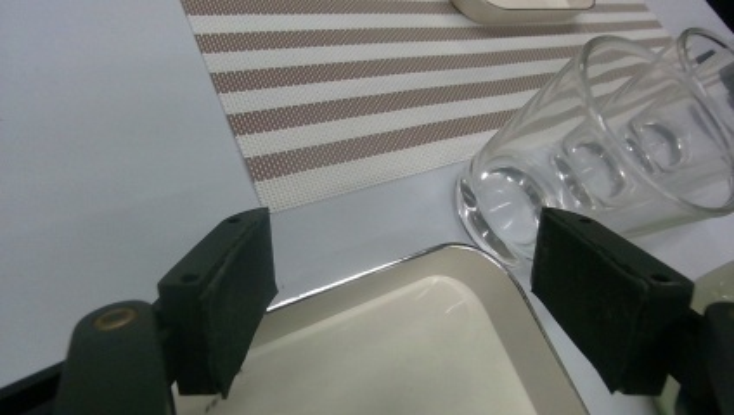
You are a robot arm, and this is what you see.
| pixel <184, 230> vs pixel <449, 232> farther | Pixel <449, 232>. |
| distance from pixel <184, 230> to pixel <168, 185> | 1.9 cm. |
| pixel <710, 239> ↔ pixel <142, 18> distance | 37.1 cm. |
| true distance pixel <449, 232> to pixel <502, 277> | 3.6 cm. |
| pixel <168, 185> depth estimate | 14.0 cm. |
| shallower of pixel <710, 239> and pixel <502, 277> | Pixel <502, 277>. |
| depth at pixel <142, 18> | 16.5 cm. |
